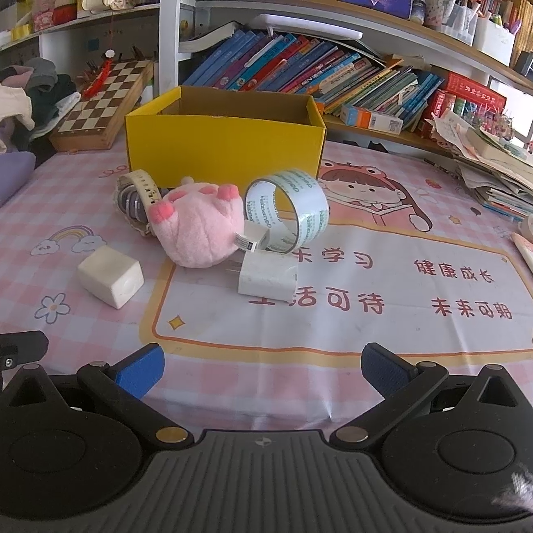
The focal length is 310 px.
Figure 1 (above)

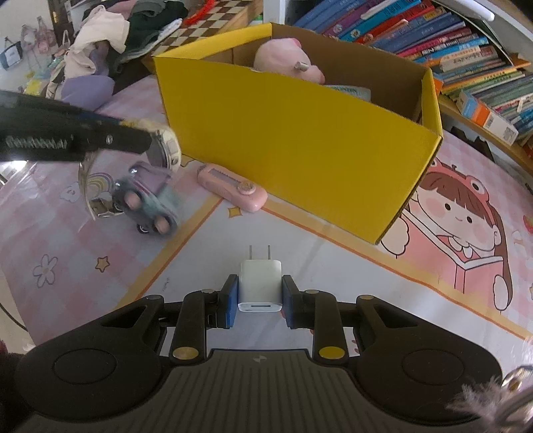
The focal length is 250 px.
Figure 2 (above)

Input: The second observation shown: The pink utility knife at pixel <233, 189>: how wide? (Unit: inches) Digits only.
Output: 1
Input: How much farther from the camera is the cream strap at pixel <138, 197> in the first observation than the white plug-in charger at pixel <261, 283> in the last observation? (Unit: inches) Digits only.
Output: 6
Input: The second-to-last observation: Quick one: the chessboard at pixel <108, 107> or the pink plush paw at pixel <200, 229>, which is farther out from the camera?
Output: chessboard
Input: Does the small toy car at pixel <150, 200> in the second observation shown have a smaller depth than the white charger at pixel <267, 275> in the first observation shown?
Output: Yes.
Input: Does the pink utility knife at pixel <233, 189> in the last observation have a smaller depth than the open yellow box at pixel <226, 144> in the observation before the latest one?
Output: Yes.
